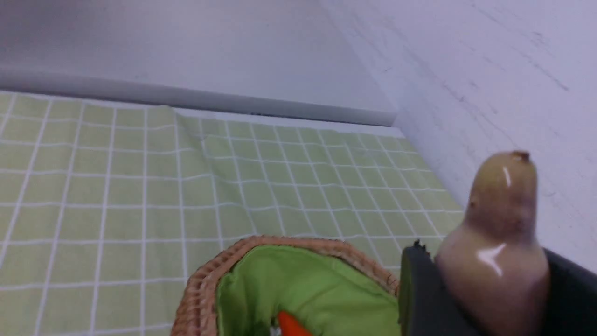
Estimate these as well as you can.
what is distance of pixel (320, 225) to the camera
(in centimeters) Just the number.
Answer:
56.5
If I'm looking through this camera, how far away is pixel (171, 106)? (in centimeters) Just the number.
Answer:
69.2
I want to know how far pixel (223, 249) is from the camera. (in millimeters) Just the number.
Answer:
477
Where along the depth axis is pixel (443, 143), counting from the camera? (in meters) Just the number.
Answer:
0.723
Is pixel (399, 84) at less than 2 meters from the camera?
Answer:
Yes.
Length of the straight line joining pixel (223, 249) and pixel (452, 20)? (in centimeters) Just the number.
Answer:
52.5
